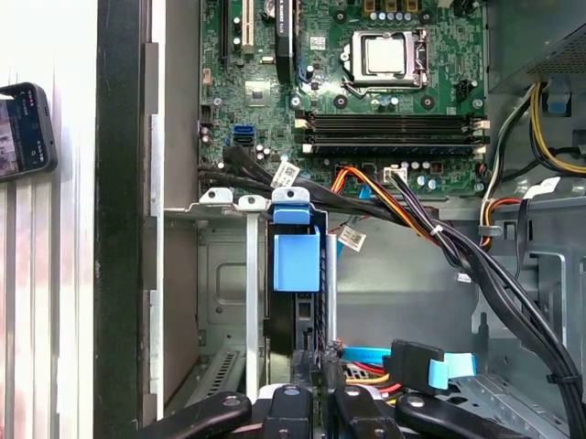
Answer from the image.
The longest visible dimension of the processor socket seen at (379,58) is 7.4 cm.
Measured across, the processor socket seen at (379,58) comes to 4.9 cm.
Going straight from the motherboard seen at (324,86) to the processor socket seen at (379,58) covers 5.2 cm.
